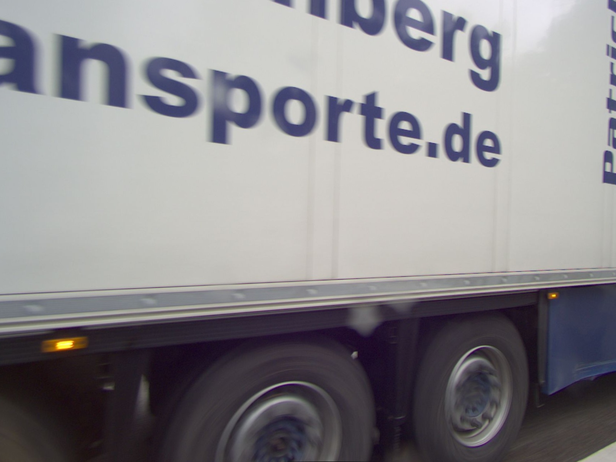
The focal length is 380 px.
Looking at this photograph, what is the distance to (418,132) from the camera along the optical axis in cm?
192

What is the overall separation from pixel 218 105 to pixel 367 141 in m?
0.71

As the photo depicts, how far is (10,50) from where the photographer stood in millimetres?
1156

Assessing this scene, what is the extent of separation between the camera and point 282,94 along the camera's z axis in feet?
5.26

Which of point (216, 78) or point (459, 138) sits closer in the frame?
point (216, 78)

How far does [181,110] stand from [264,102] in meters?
0.30

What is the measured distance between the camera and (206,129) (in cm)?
133

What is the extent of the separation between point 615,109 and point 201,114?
3106 mm

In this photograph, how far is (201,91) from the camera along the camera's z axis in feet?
4.16

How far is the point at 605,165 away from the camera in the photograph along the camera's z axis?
2706 millimetres

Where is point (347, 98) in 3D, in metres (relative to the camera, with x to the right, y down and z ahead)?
(0.18, -0.58, 1.73)

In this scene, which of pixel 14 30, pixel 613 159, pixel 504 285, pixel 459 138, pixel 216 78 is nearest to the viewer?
pixel 14 30

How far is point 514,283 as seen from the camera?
2227 millimetres

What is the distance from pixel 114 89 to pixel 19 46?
0.78ft

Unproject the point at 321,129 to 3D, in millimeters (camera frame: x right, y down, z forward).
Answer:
(59, -417, 1631)

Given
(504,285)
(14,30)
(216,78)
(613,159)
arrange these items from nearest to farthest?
(14,30) < (216,78) < (504,285) < (613,159)

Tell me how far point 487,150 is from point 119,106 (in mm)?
1872

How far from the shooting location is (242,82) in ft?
4.51

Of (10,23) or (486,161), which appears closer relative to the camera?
(10,23)

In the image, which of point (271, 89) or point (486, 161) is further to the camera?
point (486, 161)

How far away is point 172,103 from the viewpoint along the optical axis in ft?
4.58

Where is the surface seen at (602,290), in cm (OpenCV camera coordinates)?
(225, 44, 276)

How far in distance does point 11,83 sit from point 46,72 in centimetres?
21
